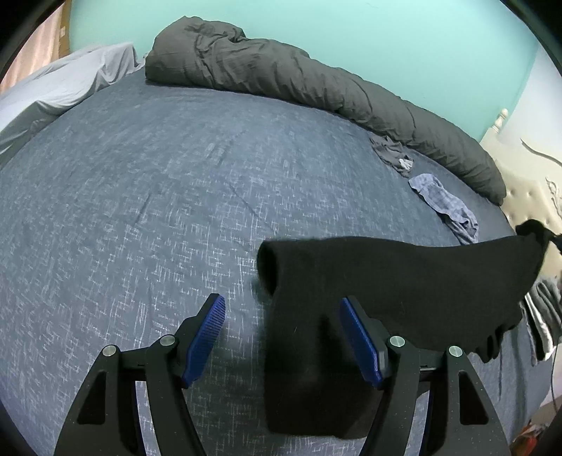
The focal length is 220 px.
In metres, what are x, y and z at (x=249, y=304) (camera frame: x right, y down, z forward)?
(-0.031, 0.062, 0.206)

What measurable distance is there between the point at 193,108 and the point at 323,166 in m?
0.342

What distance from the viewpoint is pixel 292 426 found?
119mm

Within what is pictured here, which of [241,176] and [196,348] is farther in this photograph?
[241,176]

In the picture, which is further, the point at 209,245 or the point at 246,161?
the point at 246,161

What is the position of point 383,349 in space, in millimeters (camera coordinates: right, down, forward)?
(40, 42, 71)

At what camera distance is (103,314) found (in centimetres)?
14.7

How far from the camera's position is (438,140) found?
639 mm

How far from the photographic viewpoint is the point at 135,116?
35.5 centimetres

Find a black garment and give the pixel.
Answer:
(404, 281)

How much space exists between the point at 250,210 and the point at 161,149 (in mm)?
206

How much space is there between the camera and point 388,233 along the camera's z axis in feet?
1.117

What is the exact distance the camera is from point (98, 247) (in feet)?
0.597

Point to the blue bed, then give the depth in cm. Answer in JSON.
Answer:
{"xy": [141, 193], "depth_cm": 24.6}

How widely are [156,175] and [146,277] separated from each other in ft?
0.546

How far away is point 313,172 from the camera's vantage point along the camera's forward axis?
0.377 meters

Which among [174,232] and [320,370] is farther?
[174,232]

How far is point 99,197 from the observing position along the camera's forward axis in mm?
218

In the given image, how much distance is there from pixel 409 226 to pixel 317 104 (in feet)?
1.543
